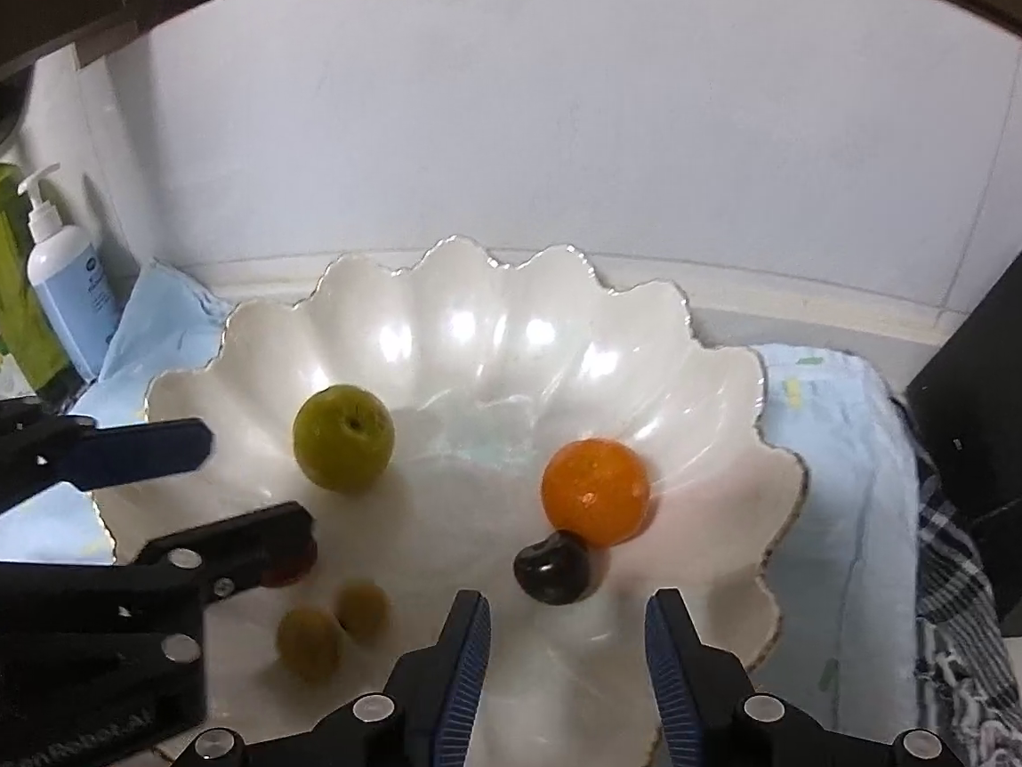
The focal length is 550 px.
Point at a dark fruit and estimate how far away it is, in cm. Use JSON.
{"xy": [553, 568], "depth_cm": 19.9}
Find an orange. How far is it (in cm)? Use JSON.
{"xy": [596, 489], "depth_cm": 21.1}
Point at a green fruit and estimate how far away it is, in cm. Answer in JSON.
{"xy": [342, 436], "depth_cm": 21.9}
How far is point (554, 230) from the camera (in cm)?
29.0
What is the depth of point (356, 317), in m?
0.281
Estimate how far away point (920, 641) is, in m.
0.200
